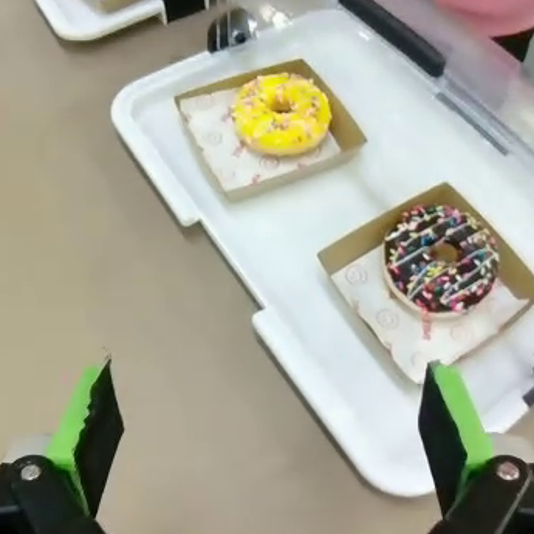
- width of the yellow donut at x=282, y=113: 0.09 m
